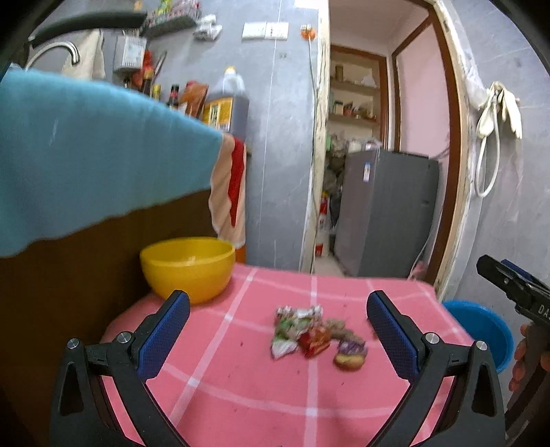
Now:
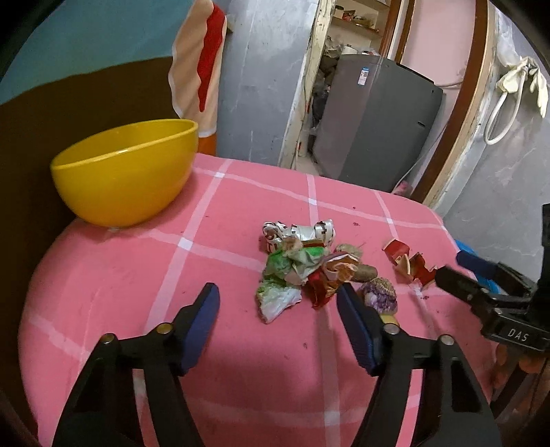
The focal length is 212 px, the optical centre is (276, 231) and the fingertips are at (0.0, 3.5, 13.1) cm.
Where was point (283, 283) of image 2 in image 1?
[285, 338]
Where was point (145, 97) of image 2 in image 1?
[194, 219]
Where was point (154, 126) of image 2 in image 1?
[204, 244]
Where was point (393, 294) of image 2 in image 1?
[362, 344]
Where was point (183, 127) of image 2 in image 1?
[225, 248]
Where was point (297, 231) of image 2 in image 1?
[296, 310]
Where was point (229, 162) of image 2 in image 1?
[255, 269]
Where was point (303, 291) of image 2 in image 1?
[298, 343]
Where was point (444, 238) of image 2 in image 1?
[426, 303]
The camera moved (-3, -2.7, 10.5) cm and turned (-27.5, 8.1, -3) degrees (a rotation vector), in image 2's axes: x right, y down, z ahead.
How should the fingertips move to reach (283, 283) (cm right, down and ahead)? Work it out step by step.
In image 1: (285, 338)
Lens distortion: too large to triangulate
Estimated depth ≈ 13.0 cm
Right of the camera = (x - centre x) · depth / focal length = (283 - 276) · 13.0 / 212 = 0.4 cm
Down from the camera = (y - centre y) · depth / focal length = (283 - 231) · 13.0 / 212 = 3.2 cm
From the fingertips = (right, down, depth) - fingertips = (0.4, 3.2, 13.0) - (0.0, 3.5, 13.1) = (0.4, -0.3, -0.1) cm
Between the fingers? yes
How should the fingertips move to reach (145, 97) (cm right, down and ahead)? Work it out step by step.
In image 1: (194, 219)
Lens distortion: too large to triangulate
Estimated depth ≈ 18.9 cm
Right of the camera ≈ -16.6 cm
Down from the camera ≈ -17.0 cm
From the fingertips = (right, down, depth) - fingertips = (-16.6, -17.0, 18.9) - (0.0, 3.5, 13.1) = (-16.6, -20.5, 5.8) cm
Between the fingers? no
